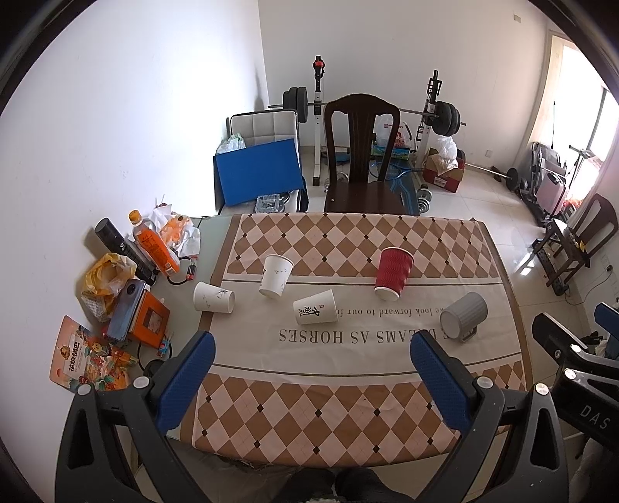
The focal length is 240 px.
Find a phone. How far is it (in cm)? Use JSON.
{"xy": [125, 309], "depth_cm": 42.3}
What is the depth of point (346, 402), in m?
0.430
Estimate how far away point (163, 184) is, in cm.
70.3
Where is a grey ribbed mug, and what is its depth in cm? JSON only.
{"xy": [463, 314], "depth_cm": 44.2}
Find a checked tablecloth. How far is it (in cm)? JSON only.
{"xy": [347, 390], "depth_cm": 44.4}
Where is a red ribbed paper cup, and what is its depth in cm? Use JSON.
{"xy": [392, 273], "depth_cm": 53.4}
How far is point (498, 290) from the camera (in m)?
0.552
